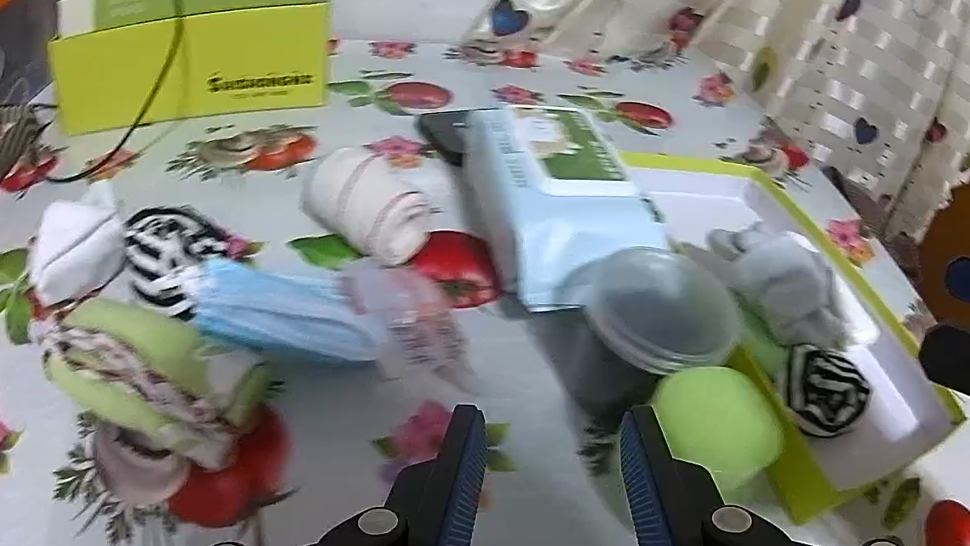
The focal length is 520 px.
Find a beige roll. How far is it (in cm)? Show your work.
Location: (374, 211)
Edges: (343, 239), (393, 168)
Size in pixels = sqrt((393 - 343)^2 + (239 - 168)^2) = 87 px
Actual size ≈ 4.7 cm
Depth = focal length * actual size / size in pixels = 520 * 4.7 / 87 = 28.1 cm
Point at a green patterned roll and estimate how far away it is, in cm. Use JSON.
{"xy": [144, 382], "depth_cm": 15.4}
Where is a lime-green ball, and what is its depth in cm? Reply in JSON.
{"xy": [712, 424], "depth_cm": 17.5}
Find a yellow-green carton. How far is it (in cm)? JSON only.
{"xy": [195, 76], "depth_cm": 34.0}
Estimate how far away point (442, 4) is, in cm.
54.5
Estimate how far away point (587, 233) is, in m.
0.26
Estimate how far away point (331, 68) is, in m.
0.48
